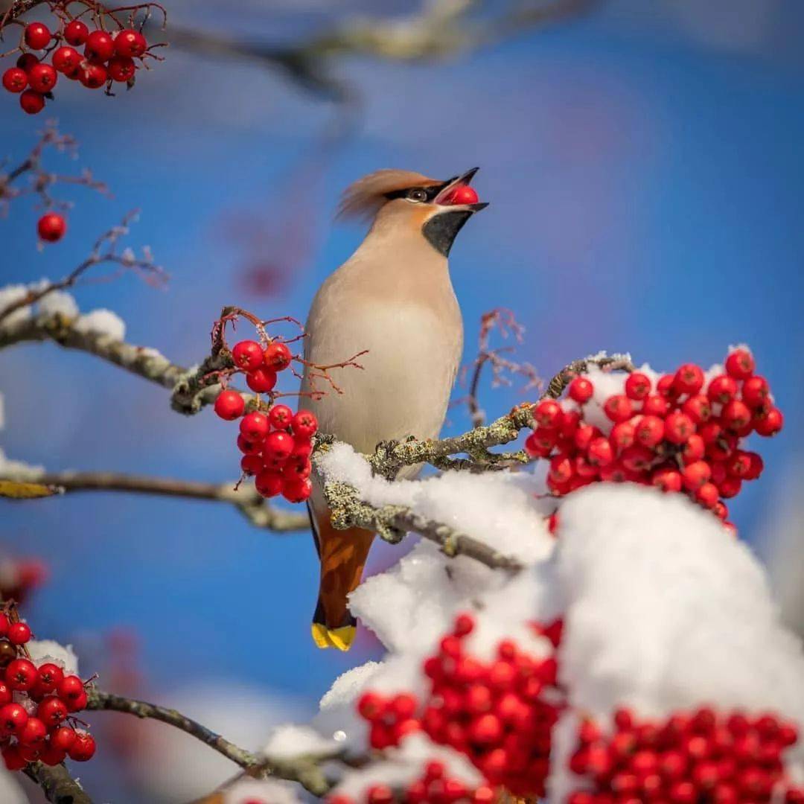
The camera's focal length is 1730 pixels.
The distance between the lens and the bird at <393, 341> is 595mm.
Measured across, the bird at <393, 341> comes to 55mm.
